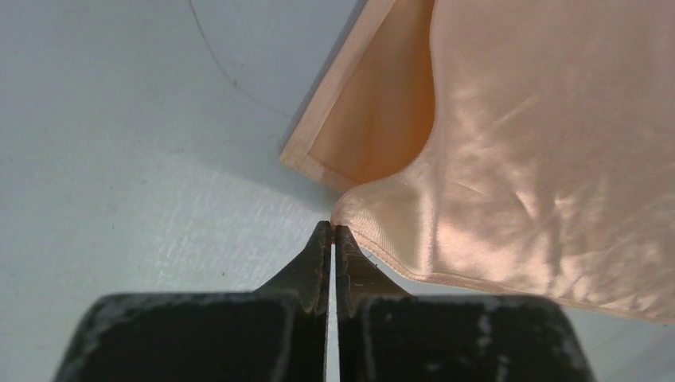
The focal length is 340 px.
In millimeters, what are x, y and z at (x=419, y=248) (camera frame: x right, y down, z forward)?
(43, 30, 184)

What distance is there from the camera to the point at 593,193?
7.88 inches

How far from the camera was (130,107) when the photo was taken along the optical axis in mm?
113

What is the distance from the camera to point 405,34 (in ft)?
0.398

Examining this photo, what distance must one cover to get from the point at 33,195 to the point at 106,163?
2.9 centimetres

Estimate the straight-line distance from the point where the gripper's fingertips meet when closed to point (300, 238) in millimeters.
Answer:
23

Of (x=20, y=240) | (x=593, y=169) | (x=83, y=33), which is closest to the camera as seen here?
(x=83, y=33)

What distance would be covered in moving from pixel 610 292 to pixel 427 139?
0.250 meters

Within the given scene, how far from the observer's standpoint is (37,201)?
0.123 meters

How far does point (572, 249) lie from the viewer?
229mm

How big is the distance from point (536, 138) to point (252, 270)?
15.3cm

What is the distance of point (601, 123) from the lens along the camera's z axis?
0.170 m

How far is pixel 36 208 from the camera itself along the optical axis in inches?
4.91

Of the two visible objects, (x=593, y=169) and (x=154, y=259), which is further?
(x=593, y=169)

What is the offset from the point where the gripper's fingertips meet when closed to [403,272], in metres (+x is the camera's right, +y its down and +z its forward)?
(0.037, 0.027, 0.040)

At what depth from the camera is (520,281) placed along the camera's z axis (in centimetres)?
23.4

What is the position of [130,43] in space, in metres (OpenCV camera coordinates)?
(-0.064, -0.045, 0.103)

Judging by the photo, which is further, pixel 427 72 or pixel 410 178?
pixel 410 178

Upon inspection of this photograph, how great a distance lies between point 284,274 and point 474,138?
111mm

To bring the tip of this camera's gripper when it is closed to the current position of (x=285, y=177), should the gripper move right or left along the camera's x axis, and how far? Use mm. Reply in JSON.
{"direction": "left", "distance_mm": 21}

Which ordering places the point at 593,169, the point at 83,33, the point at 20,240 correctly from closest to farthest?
1. the point at 83,33
2. the point at 20,240
3. the point at 593,169

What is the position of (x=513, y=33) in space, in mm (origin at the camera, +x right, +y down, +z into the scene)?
(67, -62, 131)

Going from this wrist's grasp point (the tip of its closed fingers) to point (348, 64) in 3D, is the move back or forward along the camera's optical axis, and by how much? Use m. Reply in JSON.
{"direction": "back", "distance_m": 0.028}

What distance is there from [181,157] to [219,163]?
1.4cm

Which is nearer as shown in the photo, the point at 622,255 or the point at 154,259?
the point at 154,259

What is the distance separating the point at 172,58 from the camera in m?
0.108

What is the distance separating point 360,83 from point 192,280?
0.392 feet
